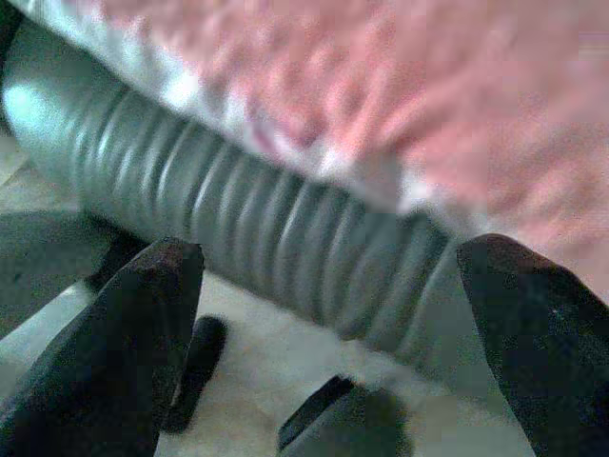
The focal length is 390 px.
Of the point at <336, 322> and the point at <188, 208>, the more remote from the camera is the point at <188, 208>.
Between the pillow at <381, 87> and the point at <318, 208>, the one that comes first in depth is the pillow at <381, 87>.
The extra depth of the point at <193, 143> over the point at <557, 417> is 16.6 cm.
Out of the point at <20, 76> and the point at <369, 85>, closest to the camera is the point at <369, 85>.
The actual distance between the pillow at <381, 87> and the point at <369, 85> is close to 0.5 cm.
